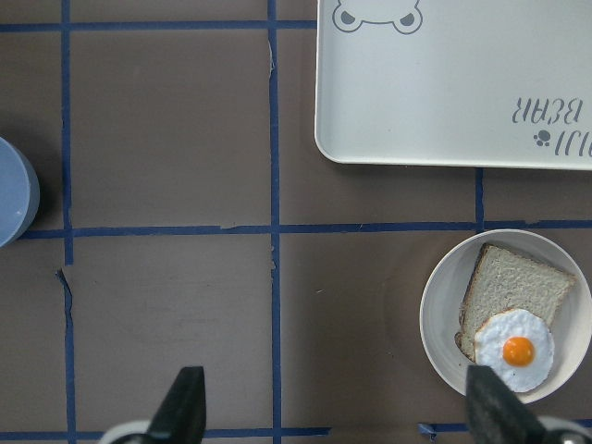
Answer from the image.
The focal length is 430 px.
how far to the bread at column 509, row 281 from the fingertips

Around 39.3 centimetres, I'd say.

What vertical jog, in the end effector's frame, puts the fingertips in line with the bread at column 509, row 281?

Shift 4.2 centimetres down.

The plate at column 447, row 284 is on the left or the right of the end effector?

Right, I think.

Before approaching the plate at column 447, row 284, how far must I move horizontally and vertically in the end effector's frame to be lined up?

Go 16.0 centimetres right and 4.9 centimetres down.

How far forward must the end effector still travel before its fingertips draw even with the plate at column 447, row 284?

33.2 centimetres ahead.

